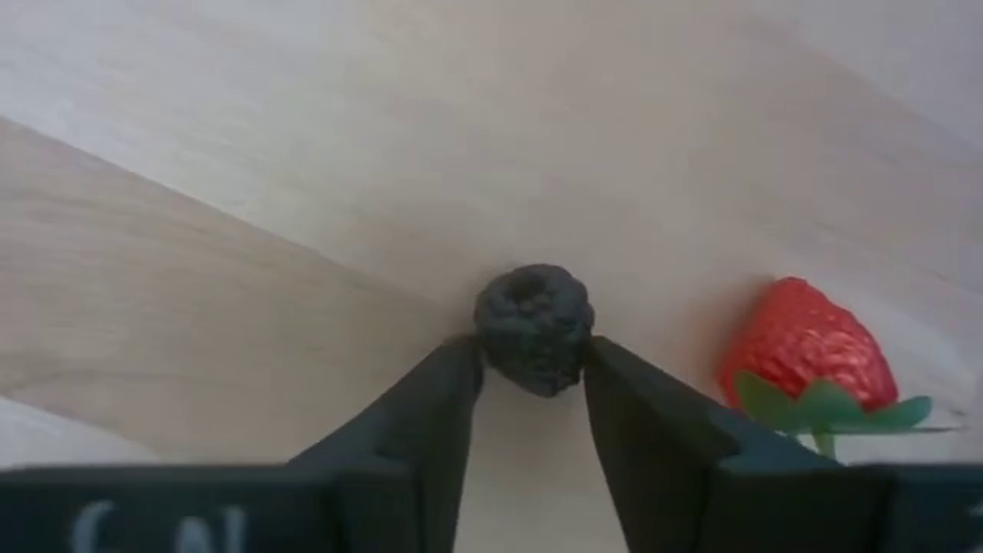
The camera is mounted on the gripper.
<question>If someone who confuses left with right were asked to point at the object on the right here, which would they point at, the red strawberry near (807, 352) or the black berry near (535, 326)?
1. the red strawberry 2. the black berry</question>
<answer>2. the black berry</answer>
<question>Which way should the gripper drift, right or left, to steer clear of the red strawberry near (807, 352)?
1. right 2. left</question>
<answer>2. left</answer>
